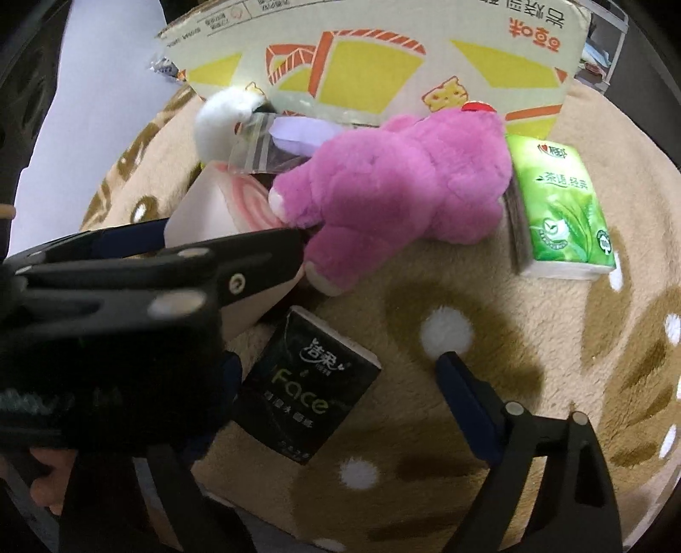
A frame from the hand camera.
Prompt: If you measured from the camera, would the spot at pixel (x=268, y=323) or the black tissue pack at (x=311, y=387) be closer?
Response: the black tissue pack at (x=311, y=387)

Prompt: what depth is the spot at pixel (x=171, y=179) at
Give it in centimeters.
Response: 17.5 centimeters

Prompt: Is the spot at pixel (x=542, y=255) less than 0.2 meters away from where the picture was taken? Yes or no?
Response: yes

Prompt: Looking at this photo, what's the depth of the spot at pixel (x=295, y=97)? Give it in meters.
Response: 0.134 meters

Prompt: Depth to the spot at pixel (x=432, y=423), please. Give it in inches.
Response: 3.9 inches

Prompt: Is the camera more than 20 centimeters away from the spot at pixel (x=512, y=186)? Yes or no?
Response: no

